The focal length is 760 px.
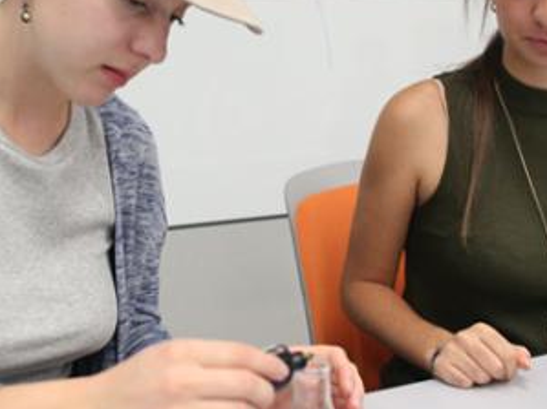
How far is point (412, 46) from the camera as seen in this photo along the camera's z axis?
2.35 meters

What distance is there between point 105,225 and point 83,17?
0.32 meters

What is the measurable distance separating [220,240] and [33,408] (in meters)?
1.47

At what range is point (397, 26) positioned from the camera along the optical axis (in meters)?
2.32

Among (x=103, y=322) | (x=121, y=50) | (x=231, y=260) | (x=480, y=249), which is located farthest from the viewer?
(x=231, y=260)

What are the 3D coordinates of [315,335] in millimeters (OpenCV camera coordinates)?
(74, 232, 1356)

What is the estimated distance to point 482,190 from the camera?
1352mm

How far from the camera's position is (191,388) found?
60 centimetres

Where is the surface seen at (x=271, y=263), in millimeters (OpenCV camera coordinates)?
(-7, 171, 2188)

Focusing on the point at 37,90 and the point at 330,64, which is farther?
the point at 330,64

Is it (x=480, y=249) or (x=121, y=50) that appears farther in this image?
(x=480, y=249)

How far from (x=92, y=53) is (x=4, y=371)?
39cm

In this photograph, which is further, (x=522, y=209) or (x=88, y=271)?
(x=522, y=209)

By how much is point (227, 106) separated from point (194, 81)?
0.12 meters

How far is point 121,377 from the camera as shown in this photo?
613 millimetres

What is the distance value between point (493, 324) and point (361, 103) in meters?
1.09

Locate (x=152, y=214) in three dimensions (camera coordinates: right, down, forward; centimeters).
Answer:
(-17, 1, 107)

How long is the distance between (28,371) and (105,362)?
13 cm

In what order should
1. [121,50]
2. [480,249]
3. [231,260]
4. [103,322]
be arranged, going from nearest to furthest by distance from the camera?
[121,50] < [103,322] < [480,249] < [231,260]

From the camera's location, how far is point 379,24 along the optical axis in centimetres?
228

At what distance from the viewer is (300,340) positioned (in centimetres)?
228

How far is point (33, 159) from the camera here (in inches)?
35.8

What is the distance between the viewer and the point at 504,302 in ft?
4.37
